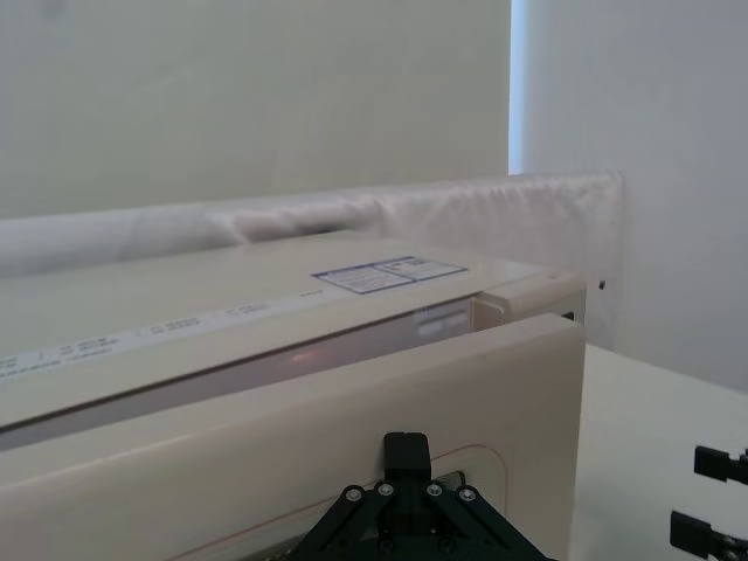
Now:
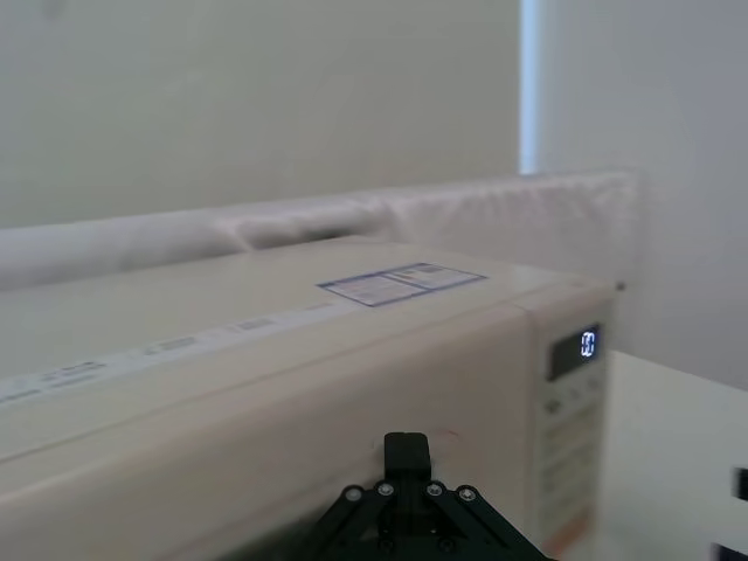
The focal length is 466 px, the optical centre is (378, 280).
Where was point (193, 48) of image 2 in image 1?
[191, 46]
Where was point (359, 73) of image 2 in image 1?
[352, 73]
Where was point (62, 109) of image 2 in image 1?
[62, 103]
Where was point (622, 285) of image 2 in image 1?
[603, 283]
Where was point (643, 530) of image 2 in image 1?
[614, 511]
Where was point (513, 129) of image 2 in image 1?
[501, 130]
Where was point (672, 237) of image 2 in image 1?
[651, 238]
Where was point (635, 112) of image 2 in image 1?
[617, 117]
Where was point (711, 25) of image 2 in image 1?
[689, 35]
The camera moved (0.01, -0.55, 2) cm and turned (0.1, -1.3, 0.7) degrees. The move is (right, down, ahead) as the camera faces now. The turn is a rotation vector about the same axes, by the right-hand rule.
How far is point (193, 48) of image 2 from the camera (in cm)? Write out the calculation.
In image 1: (191, 46)
Lens distortion: small
Without the rotation = (191, 46) rotated by (-0.1, 1.3, -0.7) degrees = (201, 51)
Disparity in x = 201 - 193 = 8 px, too small to triangulate
Depth ≈ 51.1 cm
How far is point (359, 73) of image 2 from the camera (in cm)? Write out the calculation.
In image 1: (352, 73)
Lens distortion: small
Without the rotation = (352, 73) rotated by (-0.1, 1.3, -0.7) degrees = (360, 74)
Disparity in x = 360 - 359 = 1 px, too small to triangulate
Depth ≈ 64.7 cm
